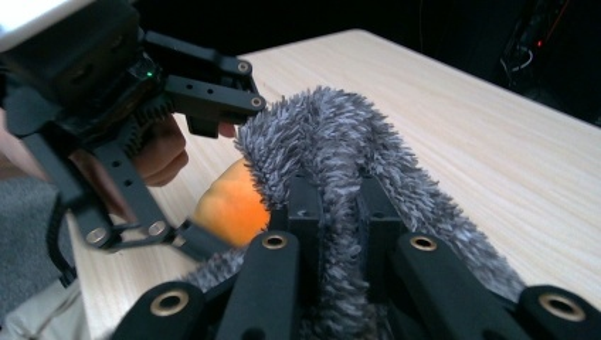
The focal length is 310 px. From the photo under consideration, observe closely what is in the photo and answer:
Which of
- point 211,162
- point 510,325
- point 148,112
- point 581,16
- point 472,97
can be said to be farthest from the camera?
point 581,16

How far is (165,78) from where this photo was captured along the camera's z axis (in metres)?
0.15

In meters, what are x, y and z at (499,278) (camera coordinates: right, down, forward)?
(0.058, 0.032, 0.089)

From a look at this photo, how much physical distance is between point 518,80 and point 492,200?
67.16 inches

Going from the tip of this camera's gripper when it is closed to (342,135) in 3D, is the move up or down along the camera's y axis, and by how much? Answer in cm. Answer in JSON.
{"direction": "up", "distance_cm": 2.0}

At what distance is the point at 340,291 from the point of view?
0.08 meters

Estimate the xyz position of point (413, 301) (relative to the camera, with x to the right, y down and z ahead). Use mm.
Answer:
(22, 26, 61)

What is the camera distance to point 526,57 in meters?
1.57

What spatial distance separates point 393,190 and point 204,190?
0.23 metres

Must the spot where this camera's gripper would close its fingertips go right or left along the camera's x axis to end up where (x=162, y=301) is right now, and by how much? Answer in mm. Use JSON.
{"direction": "left", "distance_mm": 34}

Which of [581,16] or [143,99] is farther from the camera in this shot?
[581,16]

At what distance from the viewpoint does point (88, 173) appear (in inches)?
5.66

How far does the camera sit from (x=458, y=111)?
0.44 m

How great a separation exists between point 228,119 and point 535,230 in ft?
0.96

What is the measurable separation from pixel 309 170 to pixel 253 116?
70 millimetres

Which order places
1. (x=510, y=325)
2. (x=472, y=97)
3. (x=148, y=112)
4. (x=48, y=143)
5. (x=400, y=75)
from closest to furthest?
(x=510, y=325) < (x=48, y=143) < (x=148, y=112) < (x=472, y=97) < (x=400, y=75)

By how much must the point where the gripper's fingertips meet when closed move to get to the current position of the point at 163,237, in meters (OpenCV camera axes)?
(-0.064, 0.021, 0.013)

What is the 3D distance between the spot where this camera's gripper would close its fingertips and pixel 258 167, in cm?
2.5

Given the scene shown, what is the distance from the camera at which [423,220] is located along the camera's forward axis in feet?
0.35

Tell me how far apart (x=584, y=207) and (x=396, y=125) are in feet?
0.69

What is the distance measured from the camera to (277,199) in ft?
0.33

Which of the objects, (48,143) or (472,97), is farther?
(472,97)

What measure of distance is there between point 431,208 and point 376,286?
47 millimetres

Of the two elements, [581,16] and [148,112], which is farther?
[581,16]

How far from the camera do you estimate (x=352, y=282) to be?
3.11 inches

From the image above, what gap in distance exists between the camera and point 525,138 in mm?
391

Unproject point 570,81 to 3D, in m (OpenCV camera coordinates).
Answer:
(1.253, -0.410, 1.418)
